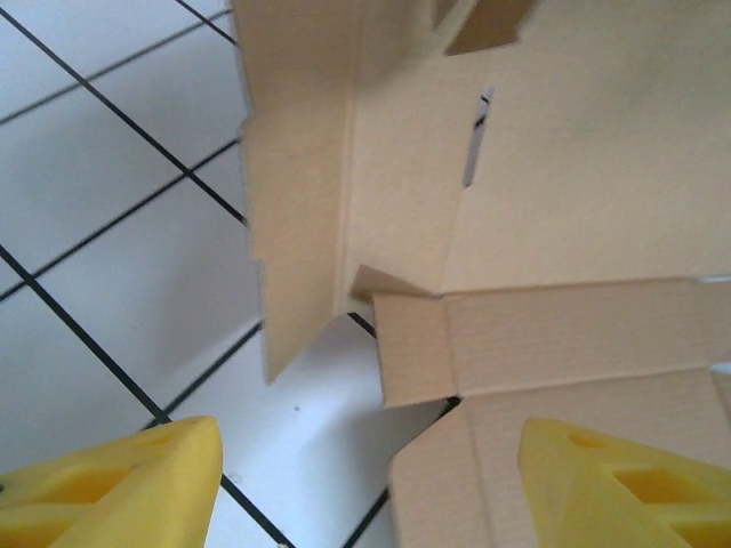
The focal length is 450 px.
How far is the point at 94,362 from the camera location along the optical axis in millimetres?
213

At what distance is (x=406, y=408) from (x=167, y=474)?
0.166 m

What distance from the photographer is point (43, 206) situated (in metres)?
0.245

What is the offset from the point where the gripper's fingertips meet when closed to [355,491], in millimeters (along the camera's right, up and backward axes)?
(-5, -63, -111)

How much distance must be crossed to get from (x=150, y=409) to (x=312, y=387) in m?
0.075

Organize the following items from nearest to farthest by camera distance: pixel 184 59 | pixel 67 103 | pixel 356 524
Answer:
pixel 356 524, pixel 67 103, pixel 184 59

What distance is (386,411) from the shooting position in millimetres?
223

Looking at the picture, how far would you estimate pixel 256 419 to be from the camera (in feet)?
0.696

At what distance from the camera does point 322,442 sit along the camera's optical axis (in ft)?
0.695

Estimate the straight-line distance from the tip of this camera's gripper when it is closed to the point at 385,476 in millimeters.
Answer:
130

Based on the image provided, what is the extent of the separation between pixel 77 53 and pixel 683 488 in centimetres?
37.8

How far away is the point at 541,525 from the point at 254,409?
0.155 m

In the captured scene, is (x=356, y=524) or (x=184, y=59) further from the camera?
(x=184, y=59)

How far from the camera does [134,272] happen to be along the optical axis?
23.6 cm

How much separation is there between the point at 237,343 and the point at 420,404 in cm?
9.7

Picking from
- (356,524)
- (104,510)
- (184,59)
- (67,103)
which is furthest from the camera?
(184,59)

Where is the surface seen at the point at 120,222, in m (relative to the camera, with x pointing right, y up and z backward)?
(-0.134, 0.030, -0.248)

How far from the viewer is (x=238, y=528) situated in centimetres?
19.1

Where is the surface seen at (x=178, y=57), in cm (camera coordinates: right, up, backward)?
(-12.8, 15.1, -31.0)

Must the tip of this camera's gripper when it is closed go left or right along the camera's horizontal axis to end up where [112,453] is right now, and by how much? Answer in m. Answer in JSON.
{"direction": "left", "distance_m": 0.043}

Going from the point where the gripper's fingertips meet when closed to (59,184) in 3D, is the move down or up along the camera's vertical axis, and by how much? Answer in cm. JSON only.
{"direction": "up", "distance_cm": 8.6}

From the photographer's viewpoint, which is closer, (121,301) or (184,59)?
(121,301)

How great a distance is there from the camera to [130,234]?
0.804ft

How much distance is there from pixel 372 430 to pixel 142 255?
152mm

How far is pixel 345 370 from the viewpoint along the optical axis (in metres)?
0.229

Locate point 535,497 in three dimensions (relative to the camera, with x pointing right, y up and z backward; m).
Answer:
(0.034, -0.044, -0.090)
